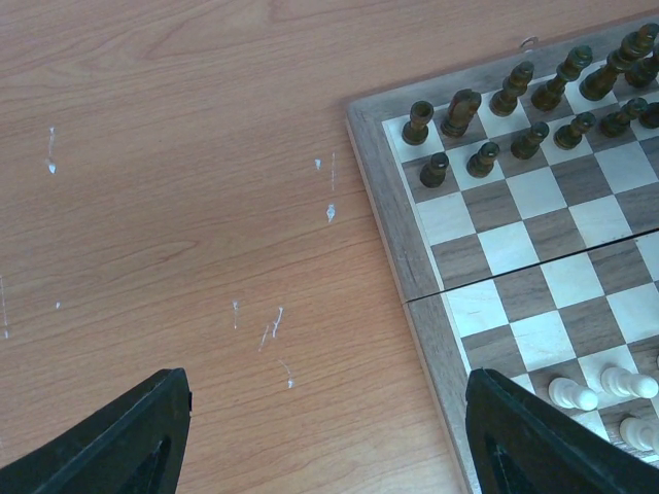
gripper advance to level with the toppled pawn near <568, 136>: 18.9 cm
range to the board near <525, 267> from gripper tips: 19.8 cm
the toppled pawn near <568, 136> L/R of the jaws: right
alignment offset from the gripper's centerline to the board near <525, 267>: right 12.2 cm; down 4.3 cm
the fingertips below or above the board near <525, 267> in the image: below
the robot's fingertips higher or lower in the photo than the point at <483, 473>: higher
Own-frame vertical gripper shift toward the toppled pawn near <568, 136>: up
